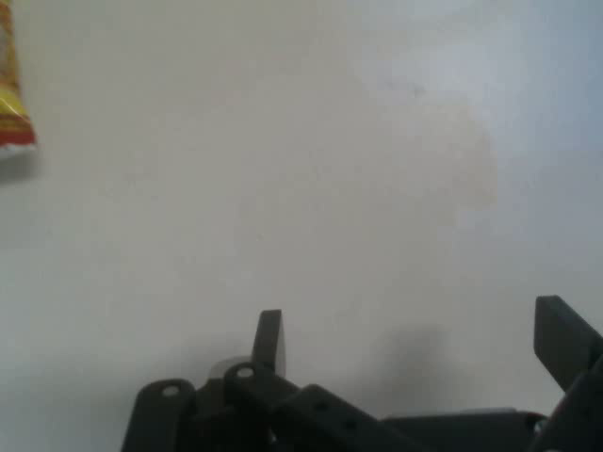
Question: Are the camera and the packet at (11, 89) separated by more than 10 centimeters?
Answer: Yes.

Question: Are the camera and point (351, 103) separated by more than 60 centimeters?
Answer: No.

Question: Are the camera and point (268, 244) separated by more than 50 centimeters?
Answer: No.

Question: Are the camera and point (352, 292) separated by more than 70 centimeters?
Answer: No.

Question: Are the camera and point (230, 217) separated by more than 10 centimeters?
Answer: Yes.

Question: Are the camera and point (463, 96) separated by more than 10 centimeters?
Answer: Yes.

